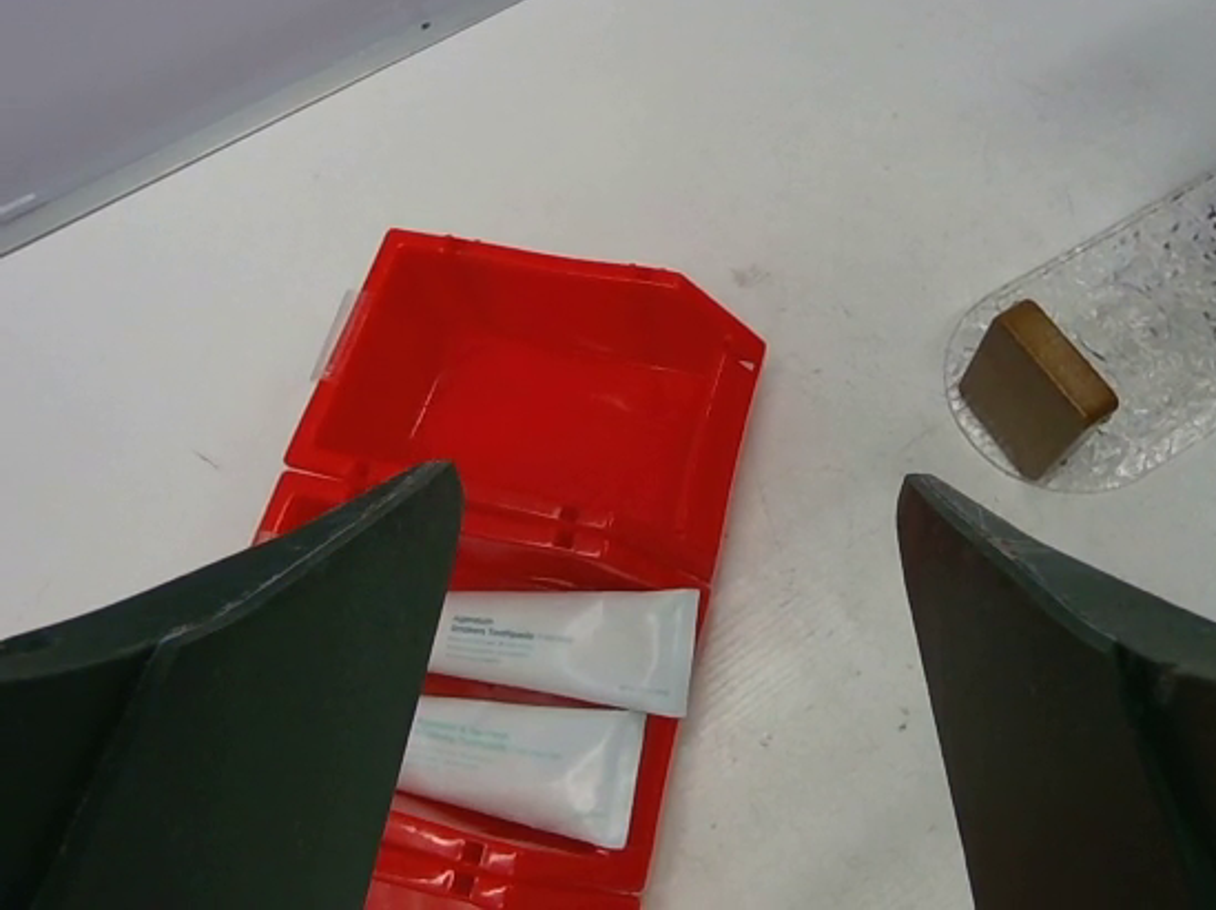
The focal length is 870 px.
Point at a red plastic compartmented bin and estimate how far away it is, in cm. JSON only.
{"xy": [583, 388], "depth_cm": 44.4}
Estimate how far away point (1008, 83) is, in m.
0.52
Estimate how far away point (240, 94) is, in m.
0.55
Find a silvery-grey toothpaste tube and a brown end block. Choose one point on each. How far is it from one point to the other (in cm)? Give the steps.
Silvery-grey toothpaste tube: pixel (616, 649), depth ≈ 34.4 cm
Brown end block: pixel (1031, 388), depth ≈ 36.7 cm
Difference across the image ≈ 20.1 cm
Depth difference = 36.7 - 34.4 = 2.3 cm
Distance = √(difference across the image² + depth difference²) = √(20.1² + 2.3²) = 20.2 cm
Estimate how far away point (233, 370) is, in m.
0.46
